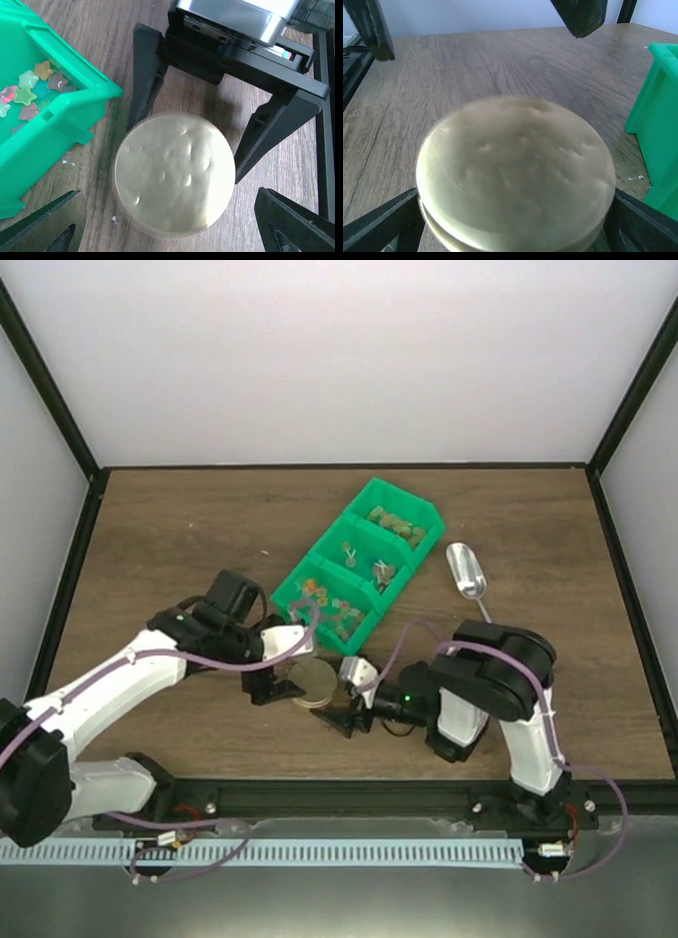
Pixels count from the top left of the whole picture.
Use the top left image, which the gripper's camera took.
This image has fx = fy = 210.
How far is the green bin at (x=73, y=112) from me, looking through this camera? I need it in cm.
around 16.1 cm
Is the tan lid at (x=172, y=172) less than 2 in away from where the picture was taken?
nope
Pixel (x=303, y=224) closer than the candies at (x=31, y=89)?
yep
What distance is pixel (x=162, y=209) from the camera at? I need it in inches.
around 5.2 in
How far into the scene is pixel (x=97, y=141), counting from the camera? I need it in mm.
around 212 mm
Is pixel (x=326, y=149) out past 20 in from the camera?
nope
